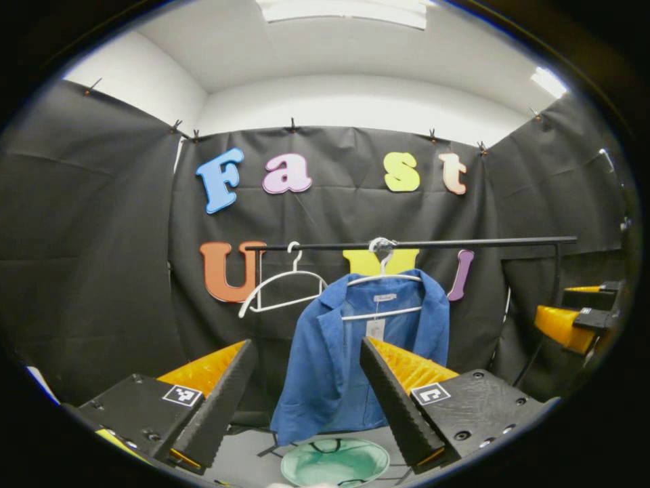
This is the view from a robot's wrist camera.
The distance from the blue jacket at column 353, row 350 to the black rail at column 418, row 244 is 302 mm.
The distance from the surface at column 378, row 96 to the surface at column 463, row 118 is 629 mm.
The distance from the surface at column 372, row 296 to the surface at column 282, row 144 is 881 mm.
The distance from the surface at column 226, row 116 to the surface at column 168, row 250 is 1263 mm.
Of the surface at column 378, row 96 and the black rail at column 418, row 244, the camera is farther from the surface at column 378, row 96.
Relative to the camera, the surface at column 463, row 118 sits at a depth of 1029 mm.
The front-to-back separation from the surface at column 168, row 250 back to the surface at column 226, row 116 is 474 mm.
